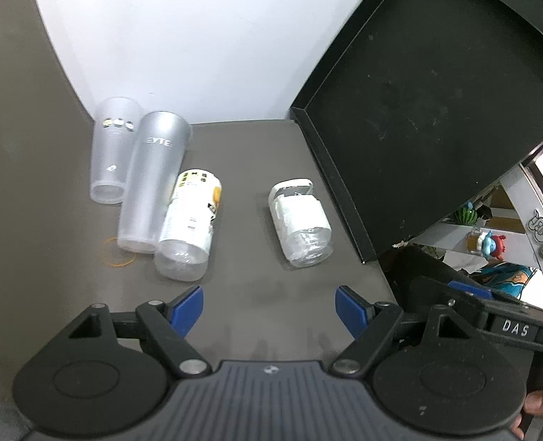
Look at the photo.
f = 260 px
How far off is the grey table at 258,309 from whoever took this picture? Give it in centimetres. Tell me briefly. The grey table at 258,309 sits 29.8 centimetres from the camera.
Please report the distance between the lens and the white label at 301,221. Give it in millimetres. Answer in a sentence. The camera sees the white label at 301,221 at a depth of 304 millimetres.
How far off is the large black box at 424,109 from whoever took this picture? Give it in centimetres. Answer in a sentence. In this image, the depth of the large black box at 424,109 is roughly 27.8 centimetres.
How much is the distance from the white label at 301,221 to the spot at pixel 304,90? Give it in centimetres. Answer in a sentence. The real-world distance between the white label at 301,221 and the spot at pixel 304,90 is approximately 28.6 centimetres.
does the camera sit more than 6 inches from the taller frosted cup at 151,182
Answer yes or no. yes
